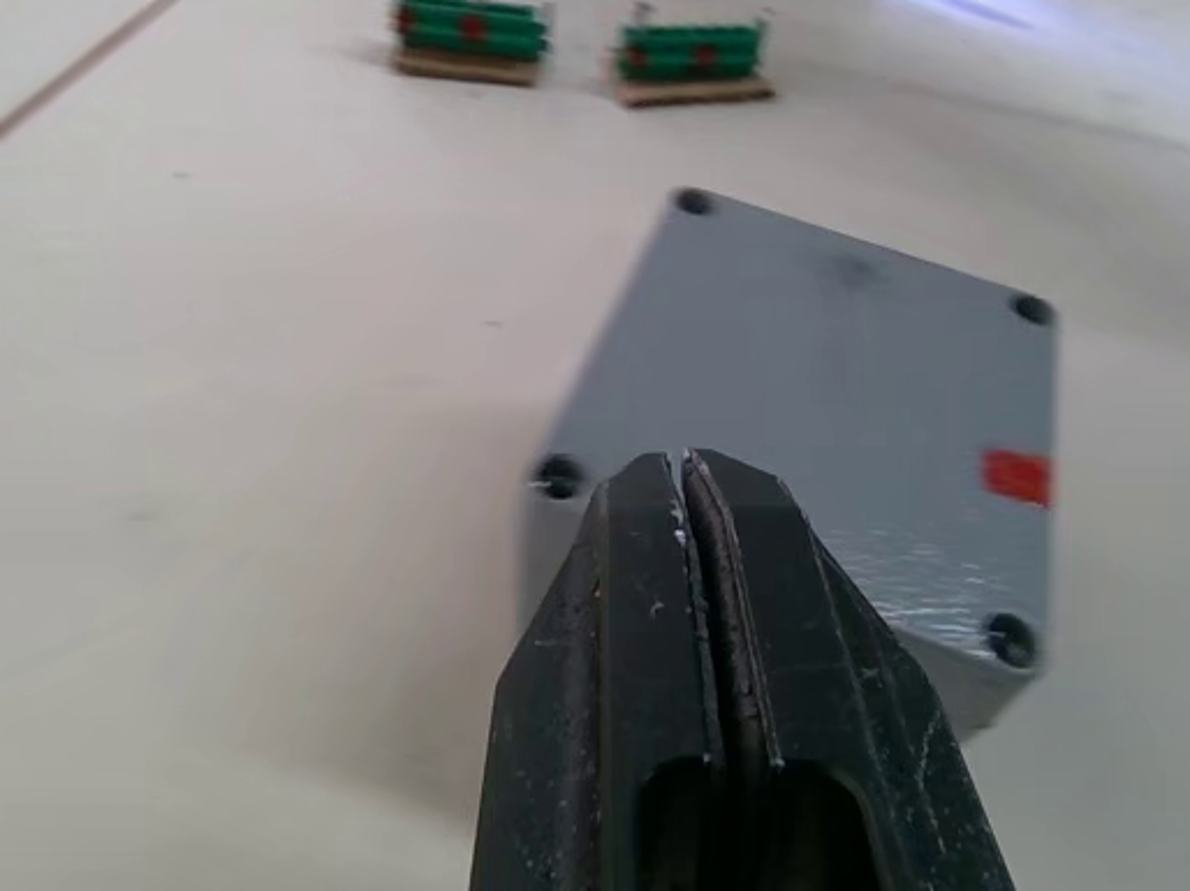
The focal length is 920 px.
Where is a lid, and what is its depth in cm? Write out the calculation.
Pixel: (848, 410)
Endpoints: (568, 395), (1050, 520)
Apparent span = √((1050 - 568)² + (520 - 395)²) = 498 px
Actual span ≈ 7.1 cm
Distance from the camera = focal length · actual span / apparent span = 920 · 7.1 / 498 = 13.1 cm
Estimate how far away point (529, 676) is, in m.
0.066
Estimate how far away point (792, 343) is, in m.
0.146
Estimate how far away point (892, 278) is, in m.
0.158
